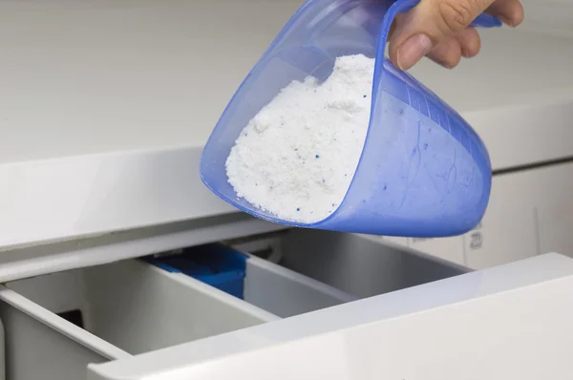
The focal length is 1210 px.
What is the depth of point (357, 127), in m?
0.544
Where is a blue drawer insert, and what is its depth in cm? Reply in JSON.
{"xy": [208, 266], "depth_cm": 66.5}
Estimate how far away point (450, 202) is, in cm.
57.8
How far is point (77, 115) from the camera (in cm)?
62.2
